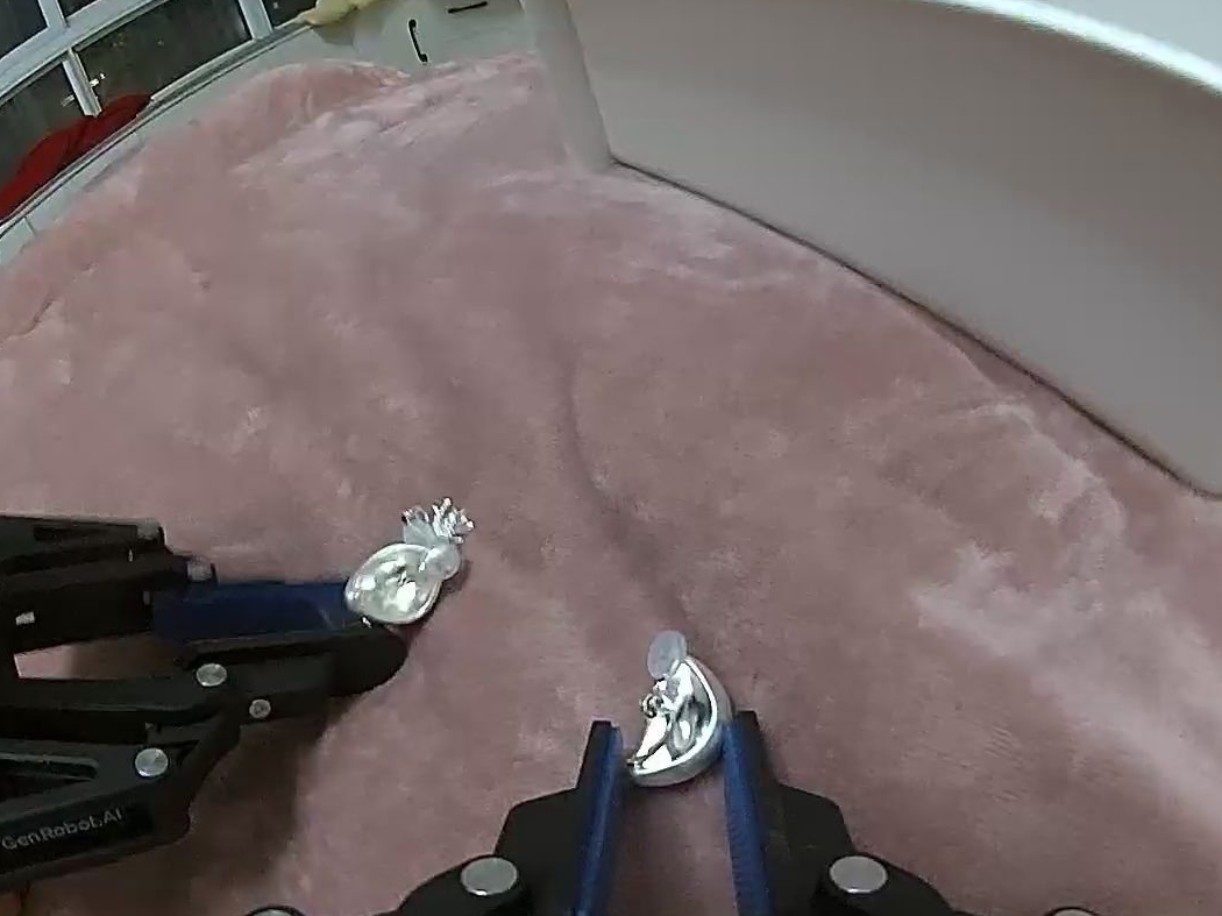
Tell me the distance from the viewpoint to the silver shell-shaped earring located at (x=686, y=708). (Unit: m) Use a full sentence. In camera coordinates, the silver shell-shaped earring located at (x=686, y=708) has a depth of 0.127 meters.
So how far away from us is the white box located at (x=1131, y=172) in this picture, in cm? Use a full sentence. Measured from the camera, the white box located at (x=1131, y=172) is 10.3 centimeters away.
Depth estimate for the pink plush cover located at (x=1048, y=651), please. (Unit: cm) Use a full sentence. The distance from the camera to the pink plush cover located at (x=1048, y=651) is 12.0 centimeters.
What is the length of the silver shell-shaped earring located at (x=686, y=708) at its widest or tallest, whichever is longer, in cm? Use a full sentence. The span of the silver shell-shaped earring located at (x=686, y=708) along its longest direction is 2.3 centimeters.
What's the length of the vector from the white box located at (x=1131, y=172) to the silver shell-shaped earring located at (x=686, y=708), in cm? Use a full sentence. The 3D distance between the white box located at (x=1131, y=172) and the silver shell-shaped earring located at (x=686, y=708) comes to 13.5 centimeters.
